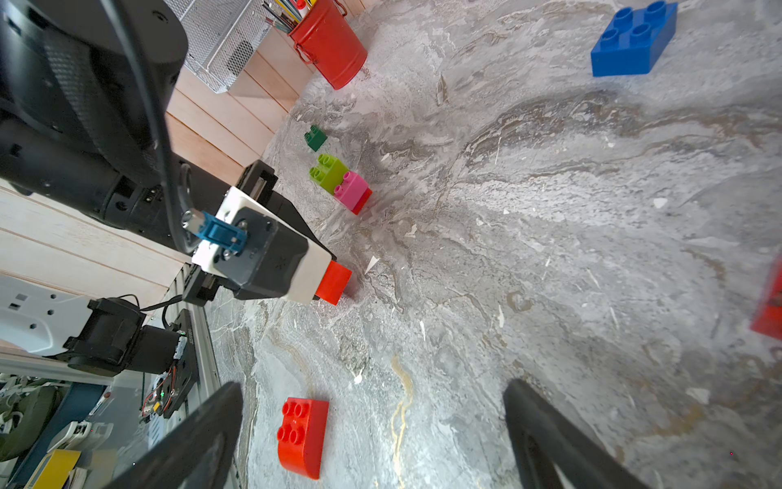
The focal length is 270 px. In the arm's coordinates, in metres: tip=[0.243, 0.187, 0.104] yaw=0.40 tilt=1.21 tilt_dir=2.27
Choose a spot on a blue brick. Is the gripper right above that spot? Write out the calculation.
Blue brick: at (636, 36)
Going straight down, the gripper lands at: (482, 421)
Gap right in the image: about 0.152 m
Gap up in the image: about 0.183 m
Image right, in the arm's axes = (cos(yaw), sin(yaw)) = (cos(0.40), sin(0.40)) = (0.921, 0.389)
Image up, in the arm's axes = (-sin(yaw), cos(yaw)) = (-0.389, 0.921)
Move = gap right * image right + gap up * image up = 0.152 * (0.921, 0.389) + 0.183 * (-0.389, 0.921) = (0.069, 0.228) m
New position = tip + move = (0.243, 0.187) + (0.069, 0.228) = (0.312, 0.415) m
Distance to move = sqrt(0.069^2 + 0.228^2) = 0.238 m
Lined up (within 0.02 m)? 0.238 >= 0.02, so no
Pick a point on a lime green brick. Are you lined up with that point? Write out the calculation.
Lime green brick: at (327, 174)
Going straight down, the gripper lands at: (482, 421)
Gap right in the image: about -0.095 m
Gap up in the image: about 0.207 m
Image right, in the arm's axes = (cos(yaw), sin(yaw)) = (cos(0.40), sin(0.40)) = (0.921, 0.389)
Image up, in the arm's axes = (-sin(yaw), cos(yaw)) = (-0.389, 0.921)
Move = gap right * image right + gap up * image up = -0.095 * (0.921, 0.389) + 0.207 * (-0.389, 0.921) = (-0.168, 0.154) m
New position = tip + move = (0.243, 0.187) + (-0.168, 0.154) = (0.075, 0.341) m
Distance to move = sqrt((-0.168)^2 + 0.154^2) = 0.228 m
Lined up (within 0.02 m)? 0.228 >= 0.02, so no
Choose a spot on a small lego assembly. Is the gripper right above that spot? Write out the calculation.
Small lego assembly: at (305, 413)
Going straight down, the gripper lands at: (482, 421)
Gap right in the image: about -0.132 m
Gap up in the image: about 0.010 m
Image right, in the arm's axes = (cos(yaw), sin(yaw)) = (cos(0.40), sin(0.40)) = (0.921, 0.389)
Image up, in the arm's axes = (-sin(yaw), cos(yaw)) = (-0.389, 0.921)
Move = gap right * image right + gap up * image up = -0.132 * (0.921, 0.389) + 0.010 * (-0.389, 0.921) = (-0.125, -0.042) m
New position = tip + move = (0.243, 0.187) + (-0.125, -0.042) = (0.118, 0.145) m
Distance to move = sqrt((-0.125)^2 + (-0.042)^2) = 0.132 m
Lined up (within 0.02 m)? 0.132 >= 0.02, so no
